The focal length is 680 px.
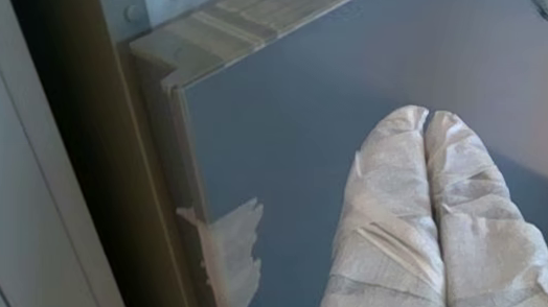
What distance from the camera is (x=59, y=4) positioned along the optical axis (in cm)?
39.8

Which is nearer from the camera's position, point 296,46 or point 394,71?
point 296,46

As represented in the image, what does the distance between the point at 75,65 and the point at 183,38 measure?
72 millimetres

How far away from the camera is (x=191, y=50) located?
382 millimetres

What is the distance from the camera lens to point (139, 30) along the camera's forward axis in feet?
1.311

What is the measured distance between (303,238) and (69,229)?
0.156m

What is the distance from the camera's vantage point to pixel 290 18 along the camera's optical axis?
1.337 feet

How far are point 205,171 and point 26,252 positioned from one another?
0.418 ft

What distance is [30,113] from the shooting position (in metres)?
0.396

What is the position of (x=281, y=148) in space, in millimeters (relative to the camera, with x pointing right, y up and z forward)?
(6, 4, 436)

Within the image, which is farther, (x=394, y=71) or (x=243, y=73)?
(x=394, y=71)

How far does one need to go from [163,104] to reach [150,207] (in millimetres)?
94

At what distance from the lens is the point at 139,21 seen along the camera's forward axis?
1.306ft

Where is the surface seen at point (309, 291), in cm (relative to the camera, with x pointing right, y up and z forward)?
(2.8, -10.7, 53.5)

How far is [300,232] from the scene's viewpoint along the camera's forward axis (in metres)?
0.491

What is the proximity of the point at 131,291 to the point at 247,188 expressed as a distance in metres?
0.186

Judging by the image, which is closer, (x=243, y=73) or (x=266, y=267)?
(x=243, y=73)

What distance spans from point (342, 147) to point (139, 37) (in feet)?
0.533

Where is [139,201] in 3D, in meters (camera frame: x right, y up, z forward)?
(-0.085, -0.030, 0.457)

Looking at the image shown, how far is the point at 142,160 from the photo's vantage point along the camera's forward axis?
1.387ft

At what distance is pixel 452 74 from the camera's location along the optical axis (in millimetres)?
569
